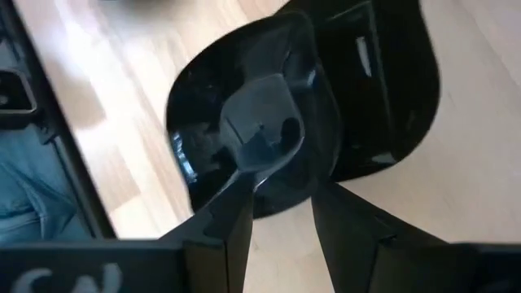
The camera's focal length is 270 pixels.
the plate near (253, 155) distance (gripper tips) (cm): 2.2
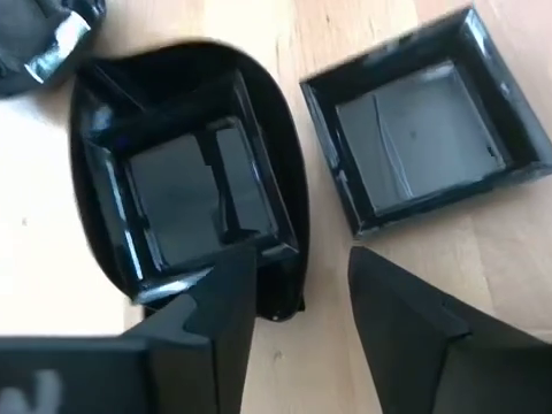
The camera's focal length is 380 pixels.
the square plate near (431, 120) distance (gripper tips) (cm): 7.3
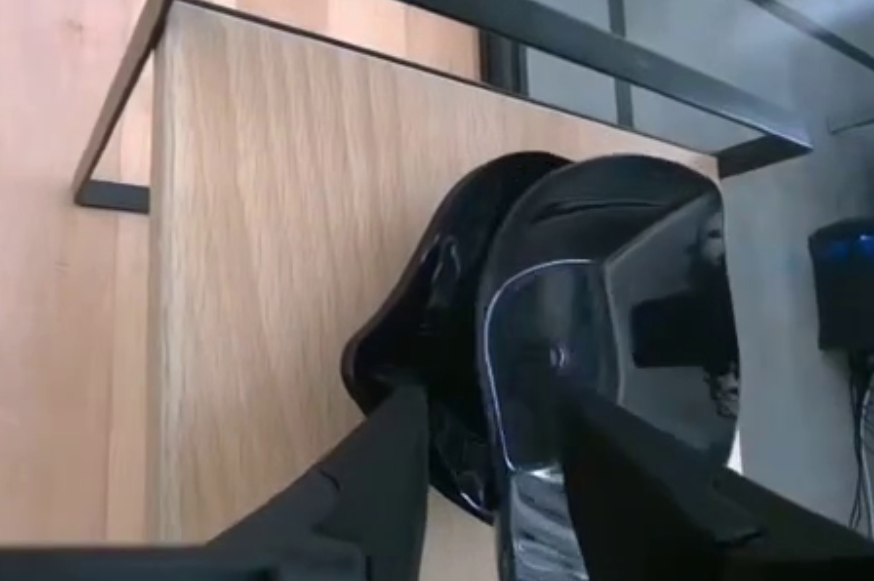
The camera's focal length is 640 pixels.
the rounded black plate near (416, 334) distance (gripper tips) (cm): 2.4
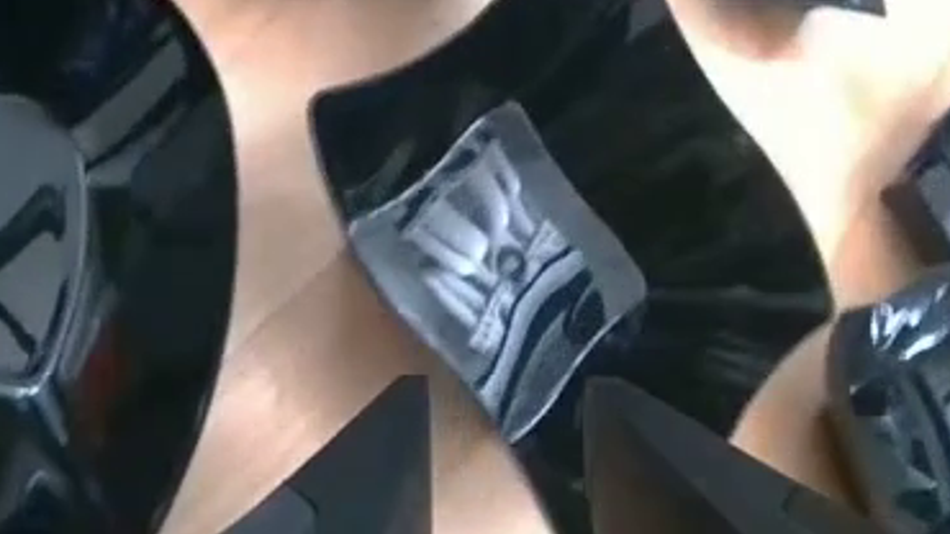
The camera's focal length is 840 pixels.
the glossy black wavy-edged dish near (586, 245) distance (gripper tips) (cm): 7.4
